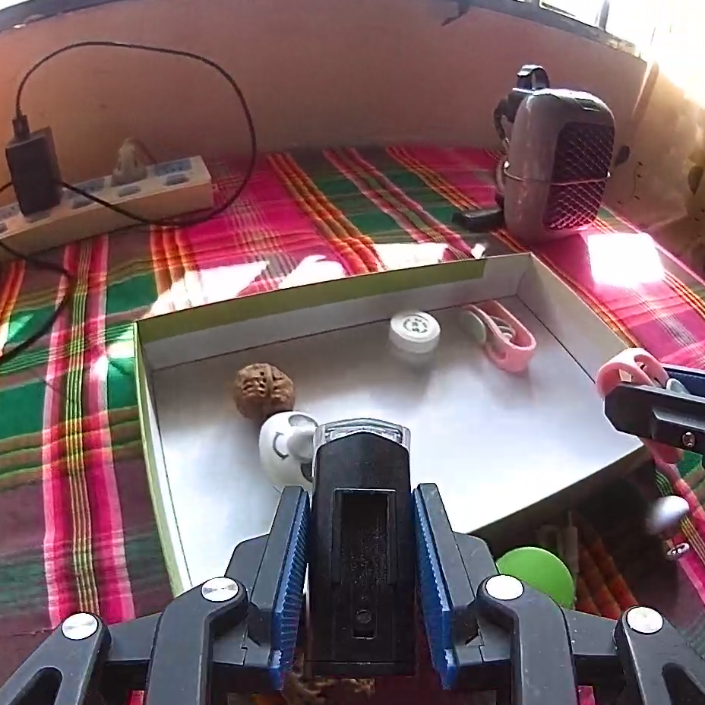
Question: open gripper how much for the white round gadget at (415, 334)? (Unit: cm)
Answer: About 2.6 cm

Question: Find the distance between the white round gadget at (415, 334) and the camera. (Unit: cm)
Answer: About 23.9 cm

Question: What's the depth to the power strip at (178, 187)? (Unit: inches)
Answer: About 13.5 in

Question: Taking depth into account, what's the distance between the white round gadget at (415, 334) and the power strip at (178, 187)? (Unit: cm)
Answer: About 24.6 cm

